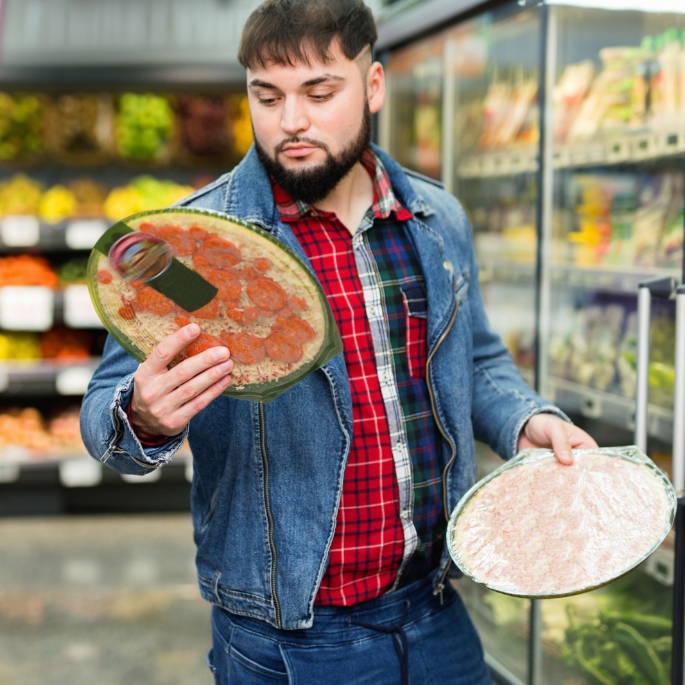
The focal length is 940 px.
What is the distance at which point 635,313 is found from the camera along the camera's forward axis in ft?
9.01

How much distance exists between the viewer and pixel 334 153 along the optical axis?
5.02 ft

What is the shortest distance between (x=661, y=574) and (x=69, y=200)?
4290 mm

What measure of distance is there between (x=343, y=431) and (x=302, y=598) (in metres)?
0.27

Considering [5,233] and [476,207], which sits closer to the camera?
[476,207]

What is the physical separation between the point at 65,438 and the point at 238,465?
413 centimetres

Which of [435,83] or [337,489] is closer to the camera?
[337,489]

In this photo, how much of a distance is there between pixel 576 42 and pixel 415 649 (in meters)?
2.00

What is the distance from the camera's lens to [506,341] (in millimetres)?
3399

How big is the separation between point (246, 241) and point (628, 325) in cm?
178

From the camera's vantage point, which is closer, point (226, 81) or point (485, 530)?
point (485, 530)

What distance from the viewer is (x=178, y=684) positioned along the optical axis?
3.33 metres

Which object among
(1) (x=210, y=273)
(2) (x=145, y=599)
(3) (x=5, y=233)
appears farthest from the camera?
(3) (x=5, y=233)

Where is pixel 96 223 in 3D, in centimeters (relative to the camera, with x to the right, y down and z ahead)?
(-138, -67, 526)

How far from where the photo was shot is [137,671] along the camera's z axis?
3.42m

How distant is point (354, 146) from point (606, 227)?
4.85 feet

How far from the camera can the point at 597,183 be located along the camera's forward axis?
9.48 feet

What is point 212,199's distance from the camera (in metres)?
1.64

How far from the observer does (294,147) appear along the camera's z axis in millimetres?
1511

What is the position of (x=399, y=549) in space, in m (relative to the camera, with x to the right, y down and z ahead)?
(0.10, 0.35, 1.58)

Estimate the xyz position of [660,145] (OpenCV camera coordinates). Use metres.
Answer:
(0.77, -0.48, 2.28)

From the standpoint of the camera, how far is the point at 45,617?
3.87m

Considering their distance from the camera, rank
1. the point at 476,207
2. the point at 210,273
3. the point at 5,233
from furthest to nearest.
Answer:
the point at 5,233, the point at 476,207, the point at 210,273
